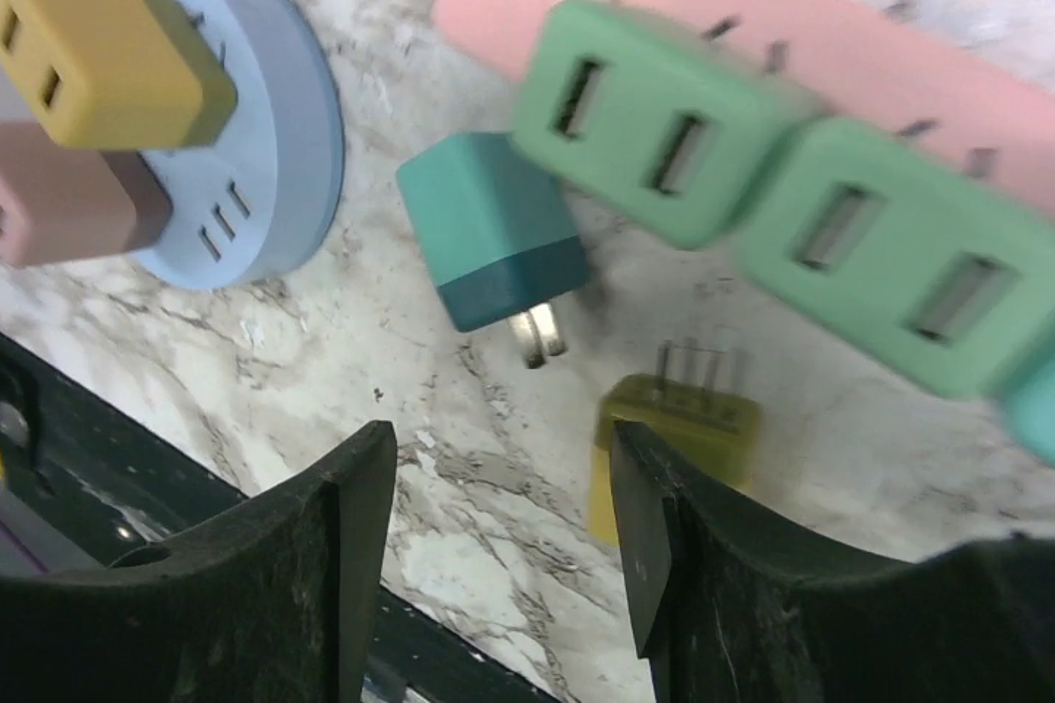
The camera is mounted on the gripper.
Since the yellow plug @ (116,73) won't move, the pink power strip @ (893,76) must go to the left in the image to meet it.
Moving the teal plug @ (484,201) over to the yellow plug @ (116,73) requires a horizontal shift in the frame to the left.
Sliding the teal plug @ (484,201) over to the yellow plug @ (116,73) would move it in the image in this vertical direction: up.
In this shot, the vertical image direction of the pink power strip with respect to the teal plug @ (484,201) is up.
